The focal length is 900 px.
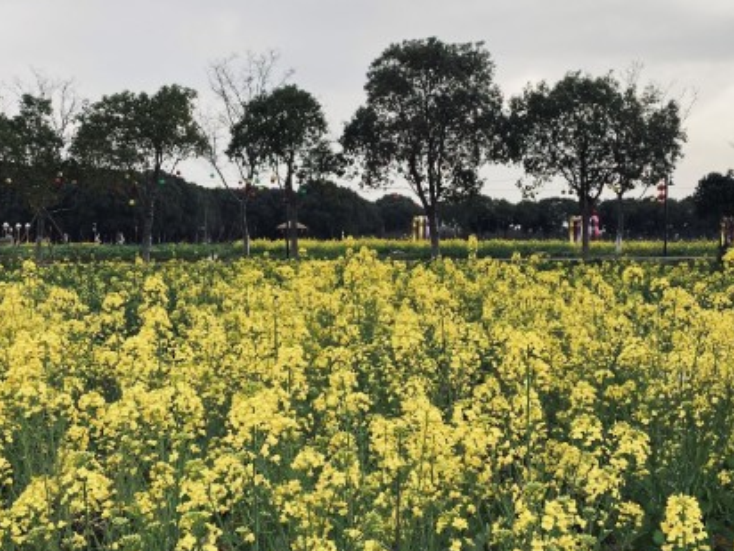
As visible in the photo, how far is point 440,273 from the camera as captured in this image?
19447 millimetres

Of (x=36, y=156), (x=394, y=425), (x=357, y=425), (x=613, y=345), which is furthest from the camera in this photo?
(x=36, y=156)

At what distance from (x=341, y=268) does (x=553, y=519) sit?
17.4 meters

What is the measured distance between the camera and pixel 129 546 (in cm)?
404

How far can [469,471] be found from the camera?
539cm

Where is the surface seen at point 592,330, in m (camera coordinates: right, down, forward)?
(2.46, 0.60, 9.80)

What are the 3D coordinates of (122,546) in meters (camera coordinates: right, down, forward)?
(-1.24, 1.37, 4.63)

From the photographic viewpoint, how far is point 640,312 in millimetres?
10268

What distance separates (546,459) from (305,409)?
7.42 ft

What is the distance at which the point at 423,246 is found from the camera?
2590 inches

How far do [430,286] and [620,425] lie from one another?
8444 millimetres

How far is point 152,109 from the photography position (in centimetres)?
4397

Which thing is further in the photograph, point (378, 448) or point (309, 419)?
point (309, 419)

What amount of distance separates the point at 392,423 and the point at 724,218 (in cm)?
4304

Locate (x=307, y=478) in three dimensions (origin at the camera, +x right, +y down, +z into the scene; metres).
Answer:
(-0.35, 1.20, 5.36)

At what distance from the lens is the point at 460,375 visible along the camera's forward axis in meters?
7.90

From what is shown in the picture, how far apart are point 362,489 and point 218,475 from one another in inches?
29.0

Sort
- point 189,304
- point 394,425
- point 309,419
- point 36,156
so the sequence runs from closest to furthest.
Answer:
point 394,425 < point 309,419 < point 189,304 < point 36,156

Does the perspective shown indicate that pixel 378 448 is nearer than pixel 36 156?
Yes

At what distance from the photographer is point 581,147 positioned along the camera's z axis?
48845mm

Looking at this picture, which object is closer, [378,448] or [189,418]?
[378,448]

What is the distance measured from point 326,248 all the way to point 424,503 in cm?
5499

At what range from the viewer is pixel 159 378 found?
7221mm
